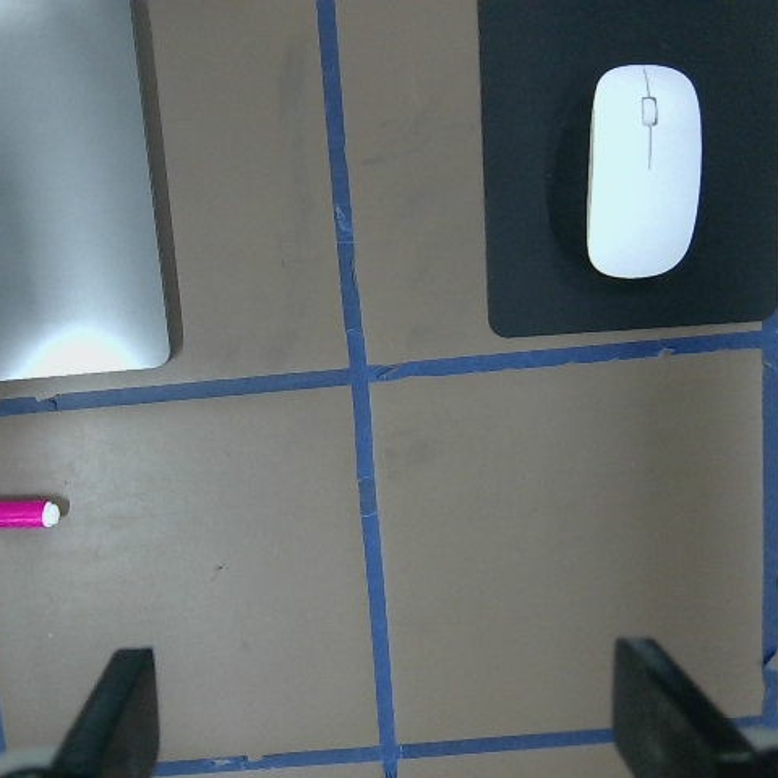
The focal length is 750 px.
**Question:** Jaw opening for the mouse? A rough figure will do.
**Answer:** 6 cm

**Question:** Give me the longest visible dimension of the mouse. A rough figure will do.
**Answer:** 11 cm

